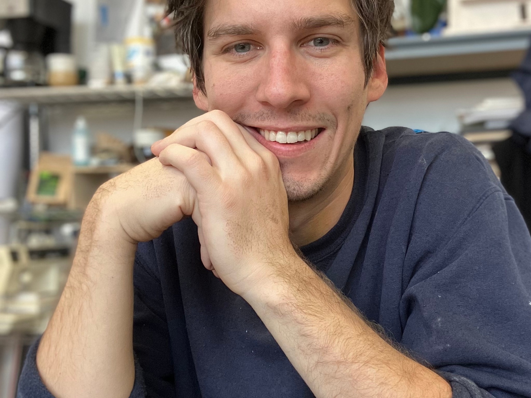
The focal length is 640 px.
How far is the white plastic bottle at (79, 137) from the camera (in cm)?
228.3
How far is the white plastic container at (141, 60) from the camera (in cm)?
221.7
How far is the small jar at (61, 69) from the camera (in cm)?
230.9
